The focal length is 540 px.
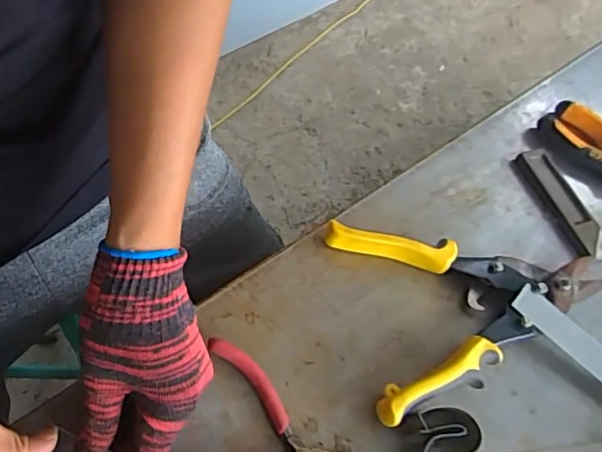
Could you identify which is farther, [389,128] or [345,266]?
[389,128]

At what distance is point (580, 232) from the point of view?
561mm

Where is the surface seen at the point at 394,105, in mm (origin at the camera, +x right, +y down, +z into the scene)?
(241, -344, 1657)

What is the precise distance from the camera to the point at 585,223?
56.5 cm

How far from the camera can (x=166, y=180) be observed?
0.32 m

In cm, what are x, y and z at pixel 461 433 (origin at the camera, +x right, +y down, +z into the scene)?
(10.3, 14.3, 41.9)

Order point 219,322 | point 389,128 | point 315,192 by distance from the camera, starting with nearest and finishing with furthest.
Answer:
point 219,322 → point 315,192 → point 389,128

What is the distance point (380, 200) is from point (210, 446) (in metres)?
0.26

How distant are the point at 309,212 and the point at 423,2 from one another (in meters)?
0.92

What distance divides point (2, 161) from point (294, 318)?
0.25 meters

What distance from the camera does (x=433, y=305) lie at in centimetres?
49.3

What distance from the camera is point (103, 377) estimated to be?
308mm

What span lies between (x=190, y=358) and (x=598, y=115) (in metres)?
0.49

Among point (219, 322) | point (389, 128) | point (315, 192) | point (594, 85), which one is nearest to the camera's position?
point (219, 322)

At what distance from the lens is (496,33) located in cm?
196.0

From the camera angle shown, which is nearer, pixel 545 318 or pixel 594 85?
pixel 545 318

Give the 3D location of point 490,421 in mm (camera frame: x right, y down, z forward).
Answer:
(130, 143, 447)

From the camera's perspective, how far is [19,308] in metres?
0.42

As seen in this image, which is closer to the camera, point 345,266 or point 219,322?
point 219,322

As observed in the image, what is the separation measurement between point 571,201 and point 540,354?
0.16 metres

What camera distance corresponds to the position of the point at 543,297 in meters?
0.49

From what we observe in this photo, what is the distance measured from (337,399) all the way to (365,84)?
137.1cm

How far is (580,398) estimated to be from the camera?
488 millimetres
